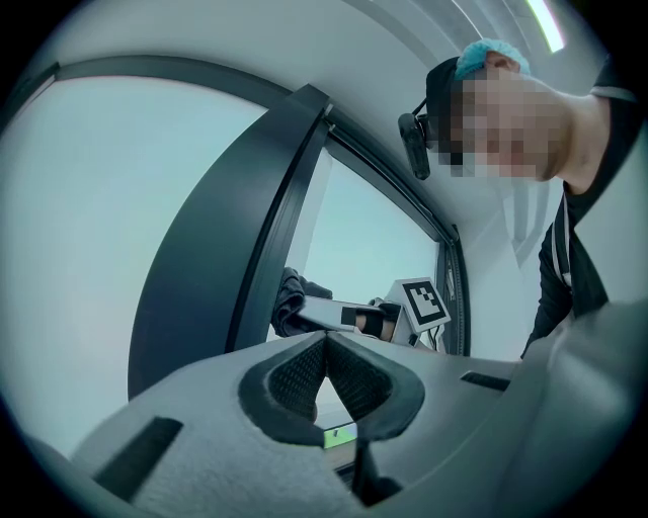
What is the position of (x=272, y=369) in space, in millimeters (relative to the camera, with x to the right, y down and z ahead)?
(-22, 50, 57)

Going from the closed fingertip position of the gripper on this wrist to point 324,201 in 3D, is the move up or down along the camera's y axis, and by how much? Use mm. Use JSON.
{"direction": "up", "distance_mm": 208}

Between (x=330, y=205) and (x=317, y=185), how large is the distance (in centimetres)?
6.7

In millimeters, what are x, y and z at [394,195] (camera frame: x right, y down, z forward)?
(263, -228, 507)

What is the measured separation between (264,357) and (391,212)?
0.592 metres

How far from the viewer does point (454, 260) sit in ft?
1.957

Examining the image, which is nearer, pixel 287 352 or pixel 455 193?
pixel 287 352

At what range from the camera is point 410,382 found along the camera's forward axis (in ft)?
0.151

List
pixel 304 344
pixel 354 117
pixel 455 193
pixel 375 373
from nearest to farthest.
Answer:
pixel 375 373, pixel 304 344, pixel 354 117, pixel 455 193

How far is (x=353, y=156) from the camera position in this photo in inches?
16.13

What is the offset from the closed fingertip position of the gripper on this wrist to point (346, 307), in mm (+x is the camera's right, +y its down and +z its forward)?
(18, -1, 46)

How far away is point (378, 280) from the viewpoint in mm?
466

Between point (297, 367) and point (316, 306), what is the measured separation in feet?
0.285

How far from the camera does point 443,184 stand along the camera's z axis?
0.490 m

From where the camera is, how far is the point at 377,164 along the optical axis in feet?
1.275

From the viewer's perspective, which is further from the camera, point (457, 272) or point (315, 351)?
point (457, 272)

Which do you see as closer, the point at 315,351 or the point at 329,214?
the point at 315,351

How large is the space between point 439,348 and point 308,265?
0.676 meters

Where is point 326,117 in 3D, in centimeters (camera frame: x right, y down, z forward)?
(1.0, -34.6, 30.0)

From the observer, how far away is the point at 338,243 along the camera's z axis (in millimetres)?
414

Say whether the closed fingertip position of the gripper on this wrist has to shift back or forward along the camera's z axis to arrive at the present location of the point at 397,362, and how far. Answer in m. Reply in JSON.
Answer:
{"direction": "back", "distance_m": 0.049}

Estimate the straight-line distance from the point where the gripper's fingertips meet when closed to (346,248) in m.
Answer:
0.330

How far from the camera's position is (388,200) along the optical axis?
534 millimetres

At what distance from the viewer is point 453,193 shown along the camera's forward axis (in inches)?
20.07

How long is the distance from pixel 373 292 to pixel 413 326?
323mm

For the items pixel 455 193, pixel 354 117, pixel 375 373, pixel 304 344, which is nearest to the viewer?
pixel 375 373

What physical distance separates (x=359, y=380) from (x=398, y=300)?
114 millimetres
